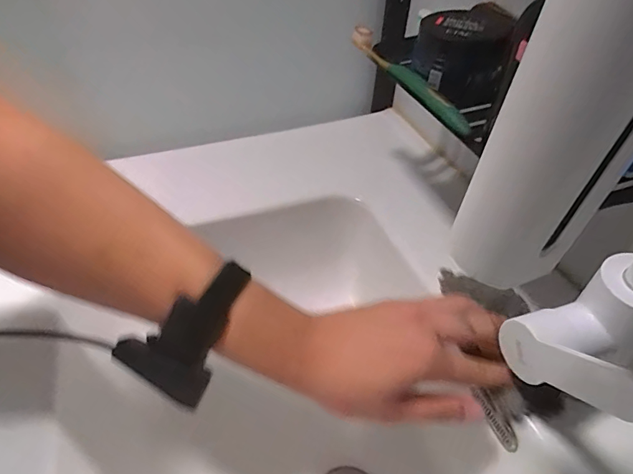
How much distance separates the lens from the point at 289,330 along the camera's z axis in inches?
11.98

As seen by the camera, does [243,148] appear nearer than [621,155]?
No

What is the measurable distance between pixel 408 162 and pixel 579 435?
1.112ft

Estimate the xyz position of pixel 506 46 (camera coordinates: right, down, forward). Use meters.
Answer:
(0.134, -0.134, 0.327)

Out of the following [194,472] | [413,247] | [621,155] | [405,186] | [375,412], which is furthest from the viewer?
[405,186]

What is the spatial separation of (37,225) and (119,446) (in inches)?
7.98

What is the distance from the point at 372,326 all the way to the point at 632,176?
7.75 inches

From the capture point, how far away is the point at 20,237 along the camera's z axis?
246 mm

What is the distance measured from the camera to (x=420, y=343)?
11.82 inches

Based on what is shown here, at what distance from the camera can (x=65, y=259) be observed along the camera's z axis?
254 millimetres

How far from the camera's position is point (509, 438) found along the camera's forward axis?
1.060 feet

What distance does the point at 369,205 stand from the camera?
1.600 feet

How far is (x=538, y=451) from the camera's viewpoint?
0.310 meters

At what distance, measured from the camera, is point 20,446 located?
284mm

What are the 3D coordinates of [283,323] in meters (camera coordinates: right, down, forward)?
(-0.023, 0.061, 0.305)

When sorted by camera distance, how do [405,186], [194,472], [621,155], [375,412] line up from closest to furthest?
1. [621,155]
2. [375,412]
3. [194,472]
4. [405,186]

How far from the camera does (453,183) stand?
19.76 inches

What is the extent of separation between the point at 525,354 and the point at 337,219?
0.818 ft

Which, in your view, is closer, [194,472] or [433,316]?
[433,316]

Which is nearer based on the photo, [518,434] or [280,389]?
[518,434]

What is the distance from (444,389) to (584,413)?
97mm

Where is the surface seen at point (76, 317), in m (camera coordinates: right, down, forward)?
(-0.208, 0.070, 0.369)

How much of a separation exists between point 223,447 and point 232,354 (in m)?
0.159
